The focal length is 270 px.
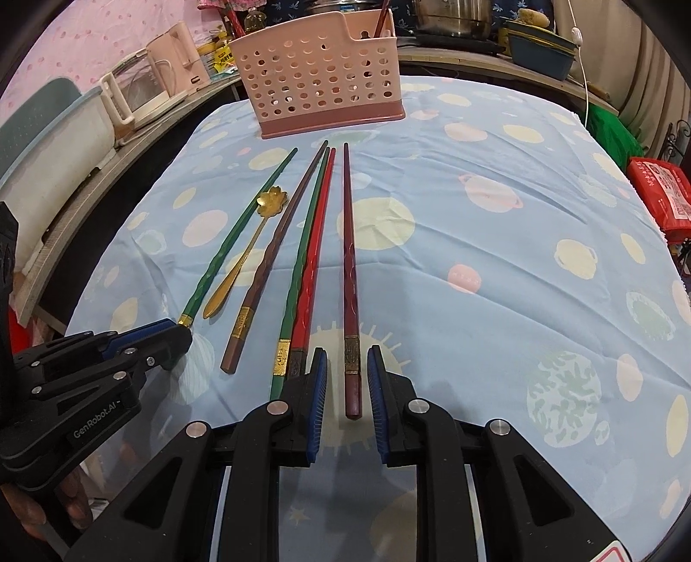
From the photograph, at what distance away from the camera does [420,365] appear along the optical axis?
0.393ft

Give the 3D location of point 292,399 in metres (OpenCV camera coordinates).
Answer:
(-0.019, 0.037, 0.085)

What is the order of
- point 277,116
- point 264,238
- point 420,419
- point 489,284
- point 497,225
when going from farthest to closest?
point 277,116, point 264,238, point 497,225, point 489,284, point 420,419

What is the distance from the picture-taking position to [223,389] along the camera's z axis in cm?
12.9

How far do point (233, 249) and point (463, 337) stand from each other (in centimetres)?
16.4

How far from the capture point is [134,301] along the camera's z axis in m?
0.180

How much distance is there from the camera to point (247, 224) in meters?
0.199

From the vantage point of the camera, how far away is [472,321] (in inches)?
4.95

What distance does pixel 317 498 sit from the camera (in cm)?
9.3

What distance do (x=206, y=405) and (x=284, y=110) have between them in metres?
0.310

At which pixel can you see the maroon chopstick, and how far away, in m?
(349,260), 0.158 m

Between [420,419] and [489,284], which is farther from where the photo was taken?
[489,284]

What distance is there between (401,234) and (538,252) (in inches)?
3.65

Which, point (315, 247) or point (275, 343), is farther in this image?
point (315, 247)

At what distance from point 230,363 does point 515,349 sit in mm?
149

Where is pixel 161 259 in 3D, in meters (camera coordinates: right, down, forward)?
(-0.169, -0.028, 0.200)

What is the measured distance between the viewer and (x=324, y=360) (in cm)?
11.3

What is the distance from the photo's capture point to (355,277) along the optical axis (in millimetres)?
152
